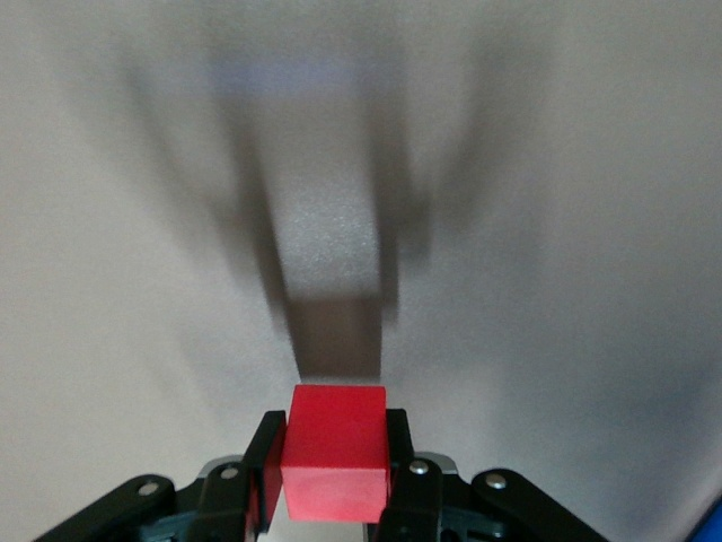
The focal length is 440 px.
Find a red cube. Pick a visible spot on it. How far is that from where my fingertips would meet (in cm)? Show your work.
Where the fingertips would meet: pixel (335, 431), depth ≈ 16.4 cm
Red cube: pixel (334, 462), depth ≈ 13.5 cm
Ahead = object depth − fingertip depth = 13.5 − 16.4 = -2.9 cm
Right of the fingertips ≈ 0.2 cm
Down from the fingertips ≈ -0.1 cm
Total distance = √(ahead² + right² + down²) = √((-2.9)² + 0.2² + (-0.1)²) = 2.9 cm
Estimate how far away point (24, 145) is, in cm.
13.4
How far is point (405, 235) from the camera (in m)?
0.160
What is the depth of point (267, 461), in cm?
12.8
